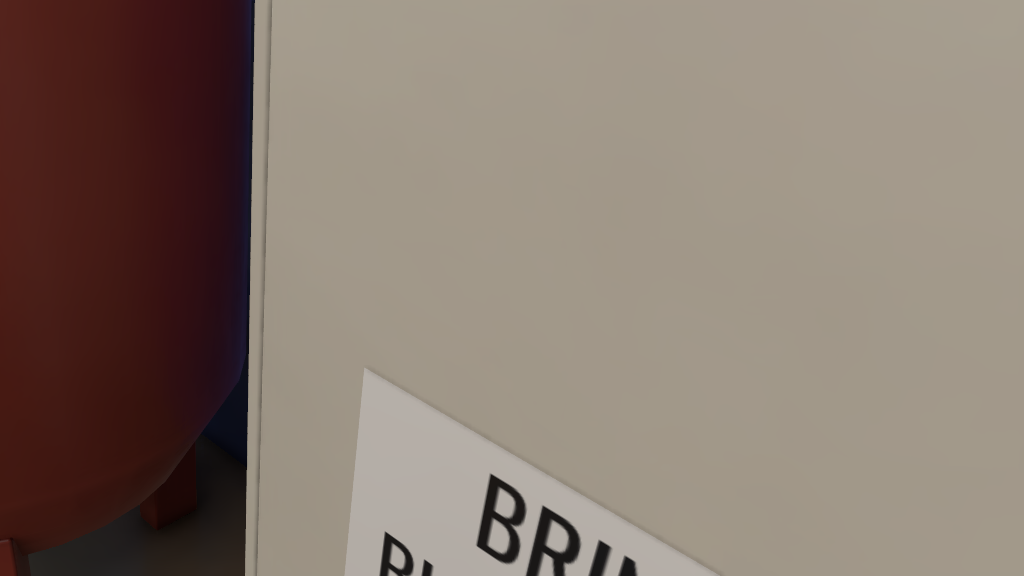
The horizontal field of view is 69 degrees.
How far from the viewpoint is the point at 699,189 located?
0.539 ft

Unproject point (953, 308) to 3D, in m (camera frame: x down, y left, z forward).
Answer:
(0.004, -0.084, 0.142)

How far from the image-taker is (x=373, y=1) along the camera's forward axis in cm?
20.2

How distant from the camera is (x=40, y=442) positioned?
57.6 cm

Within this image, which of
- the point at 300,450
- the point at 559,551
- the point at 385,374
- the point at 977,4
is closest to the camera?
the point at 977,4

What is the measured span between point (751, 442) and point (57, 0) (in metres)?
0.492

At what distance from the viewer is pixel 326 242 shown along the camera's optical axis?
0.787ft

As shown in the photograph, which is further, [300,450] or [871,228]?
[300,450]

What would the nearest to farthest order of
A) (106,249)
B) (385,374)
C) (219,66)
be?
1. (385,374)
2. (106,249)
3. (219,66)

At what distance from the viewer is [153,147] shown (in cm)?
55.3

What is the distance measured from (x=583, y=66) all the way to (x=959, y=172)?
80 mm

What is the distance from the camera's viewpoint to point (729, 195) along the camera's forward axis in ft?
0.528

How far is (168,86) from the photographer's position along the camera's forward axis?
54.6cm

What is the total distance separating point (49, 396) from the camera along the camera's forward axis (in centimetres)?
56.4

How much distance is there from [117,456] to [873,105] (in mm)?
654

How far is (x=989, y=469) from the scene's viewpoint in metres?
0.146

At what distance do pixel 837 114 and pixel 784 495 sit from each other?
86 millimetres

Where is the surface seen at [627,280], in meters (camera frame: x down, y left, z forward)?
(-0.002, -0.028, 0.181)

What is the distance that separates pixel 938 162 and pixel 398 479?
184mm

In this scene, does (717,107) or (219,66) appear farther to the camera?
(219,66)

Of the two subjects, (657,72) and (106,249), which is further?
(106,249)

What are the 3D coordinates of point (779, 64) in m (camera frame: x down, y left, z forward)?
(-0.044, -0.053, 0.148)

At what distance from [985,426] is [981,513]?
19 mm
